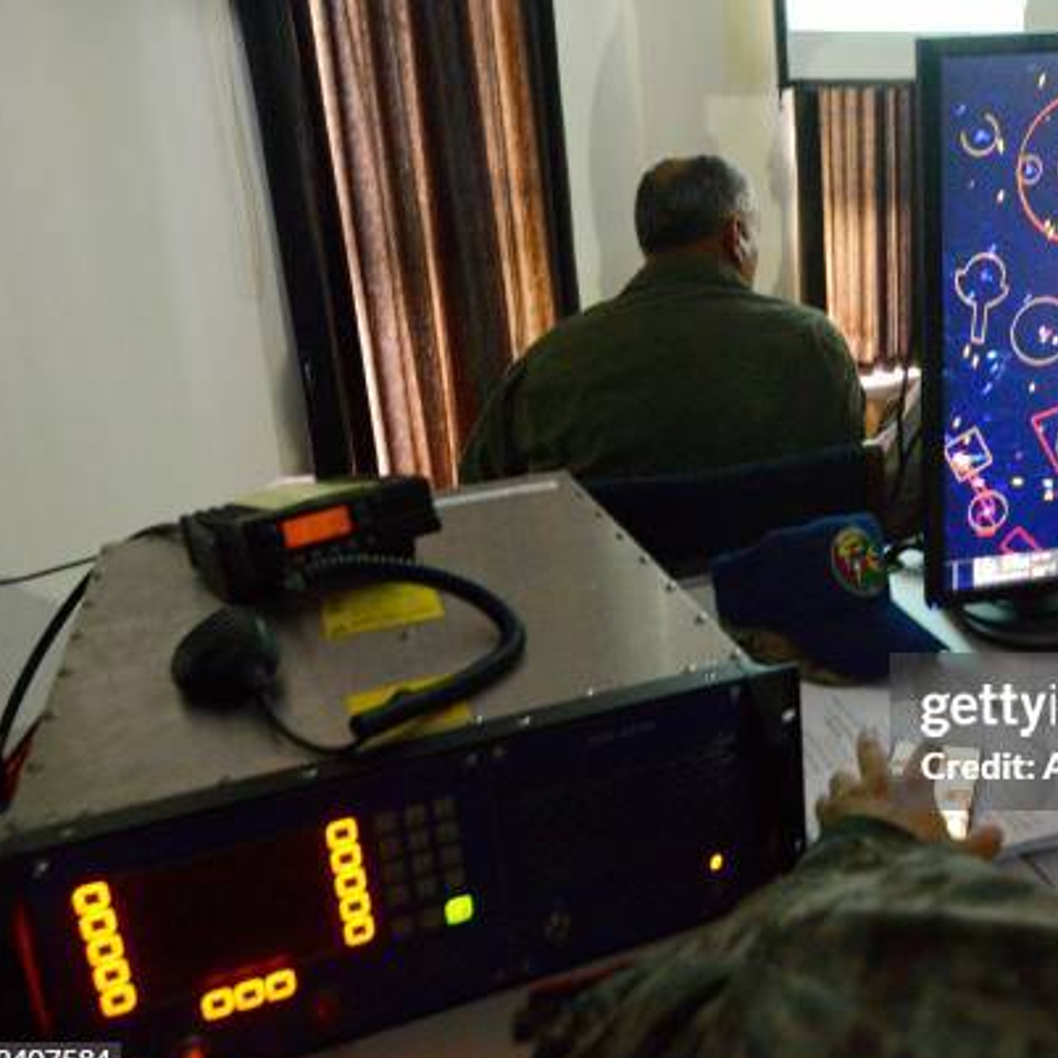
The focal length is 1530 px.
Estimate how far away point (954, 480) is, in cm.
138.0
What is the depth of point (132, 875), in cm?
92.4
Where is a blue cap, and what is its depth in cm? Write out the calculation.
Pixel: (822, 596)
Opposite edges: (719, 556), (943, 646)
Apparent size = √((943 - 719)² + (646 - 556)²) = 241 px
Physical size ≈ 21.4 cm
Depth = focal length × physical size / apparent size = 1530 × 21.4 / 241 = 135.9 cm
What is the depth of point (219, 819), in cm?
93.4
